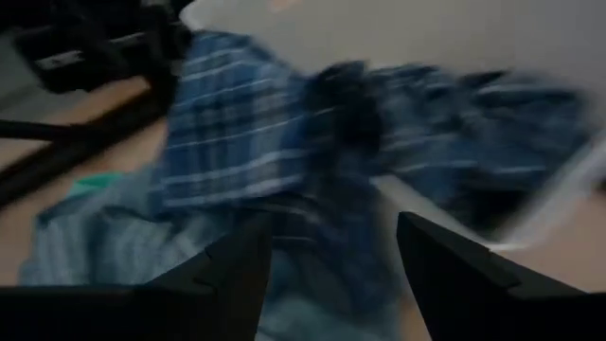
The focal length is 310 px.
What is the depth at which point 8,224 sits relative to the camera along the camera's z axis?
0.49m

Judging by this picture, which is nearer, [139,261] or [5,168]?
[139,261]

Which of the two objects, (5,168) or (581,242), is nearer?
(581,242)

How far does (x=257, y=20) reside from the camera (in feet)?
1.23

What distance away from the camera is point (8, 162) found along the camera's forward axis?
21.78 inches

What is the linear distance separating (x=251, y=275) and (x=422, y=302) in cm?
5.0

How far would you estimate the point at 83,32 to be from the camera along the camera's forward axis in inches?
11.74

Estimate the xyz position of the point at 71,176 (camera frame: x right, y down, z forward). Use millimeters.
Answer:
(-405, 8, 528)

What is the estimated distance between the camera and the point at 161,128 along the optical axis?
21.98 inches

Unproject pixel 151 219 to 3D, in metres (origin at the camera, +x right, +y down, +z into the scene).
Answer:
(-0.138, 0.043, 0.276)

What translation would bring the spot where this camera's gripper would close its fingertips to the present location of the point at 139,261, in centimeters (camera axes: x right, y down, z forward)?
(-14.7, 5.6, 14.4)

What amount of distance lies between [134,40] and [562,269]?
527 mm

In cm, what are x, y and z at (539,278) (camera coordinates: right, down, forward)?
(4.7, 2.2, 6.1)

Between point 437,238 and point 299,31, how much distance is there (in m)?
0.40

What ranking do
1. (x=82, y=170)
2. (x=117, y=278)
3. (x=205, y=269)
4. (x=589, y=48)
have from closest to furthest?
1. (x=205, y=269)
2. (x=117, y=278)
3. (x=589, y=48)
4. (x=82, y=170)

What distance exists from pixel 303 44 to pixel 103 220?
1.088ft

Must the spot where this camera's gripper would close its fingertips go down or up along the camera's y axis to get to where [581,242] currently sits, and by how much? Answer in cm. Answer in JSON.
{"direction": "down", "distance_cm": 6.0}

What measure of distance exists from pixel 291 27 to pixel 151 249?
0.32m

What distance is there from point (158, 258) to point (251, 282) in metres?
0.21

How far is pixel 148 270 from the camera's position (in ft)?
0.81

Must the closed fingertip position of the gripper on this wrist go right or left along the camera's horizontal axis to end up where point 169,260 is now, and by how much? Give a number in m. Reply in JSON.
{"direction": "left", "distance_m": 0.121}

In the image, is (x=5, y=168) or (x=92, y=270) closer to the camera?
(x=92, y=270)

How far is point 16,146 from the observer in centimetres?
58.0

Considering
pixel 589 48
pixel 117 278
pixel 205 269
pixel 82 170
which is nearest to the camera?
pixel 205 269

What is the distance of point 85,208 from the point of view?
11.12 inches

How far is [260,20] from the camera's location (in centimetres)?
37.9

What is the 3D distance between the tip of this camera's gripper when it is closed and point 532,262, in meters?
0.34
